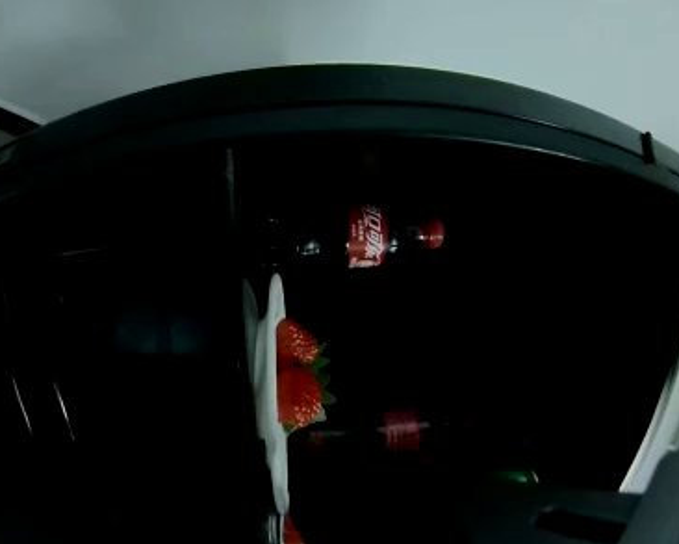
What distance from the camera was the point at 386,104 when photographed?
12.8 centimetres

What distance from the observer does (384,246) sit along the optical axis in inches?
9.54

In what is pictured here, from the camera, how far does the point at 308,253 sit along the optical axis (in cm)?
23.6

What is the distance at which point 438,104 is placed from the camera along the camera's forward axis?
134 mm
